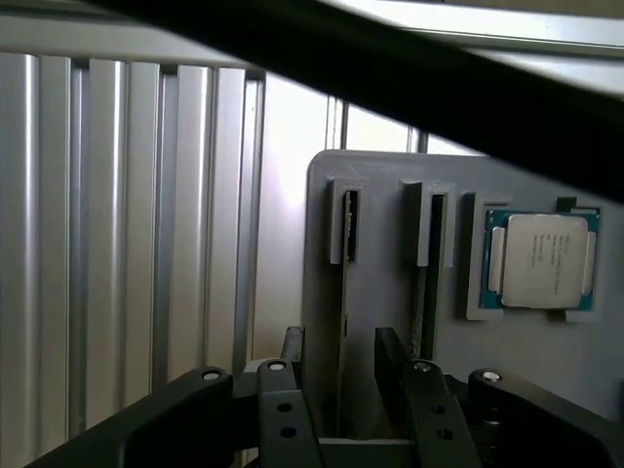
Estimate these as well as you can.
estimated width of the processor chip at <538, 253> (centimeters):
5
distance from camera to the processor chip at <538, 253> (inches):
7
